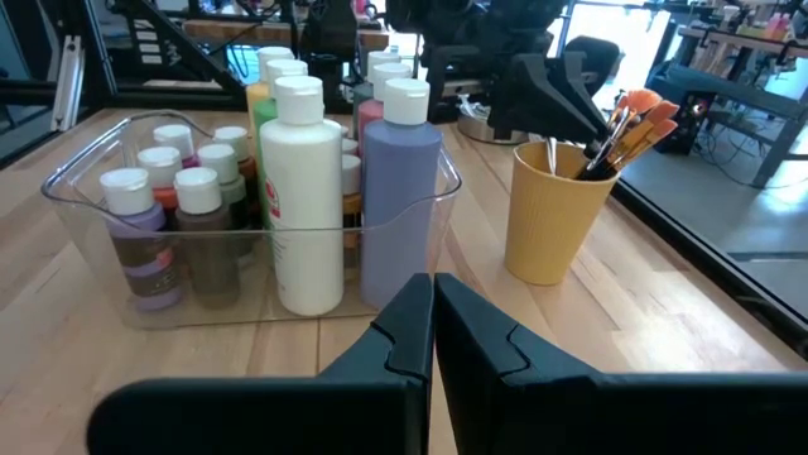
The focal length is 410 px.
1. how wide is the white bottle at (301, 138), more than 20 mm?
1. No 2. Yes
2. Yes
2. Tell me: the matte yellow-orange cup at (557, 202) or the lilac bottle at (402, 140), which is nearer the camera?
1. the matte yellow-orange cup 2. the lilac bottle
2. the lilac bottle
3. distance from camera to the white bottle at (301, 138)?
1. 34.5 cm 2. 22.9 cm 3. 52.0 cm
2. 22.9 cm
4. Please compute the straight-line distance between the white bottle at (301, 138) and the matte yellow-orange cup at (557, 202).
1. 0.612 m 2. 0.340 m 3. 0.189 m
3. 0.189 m
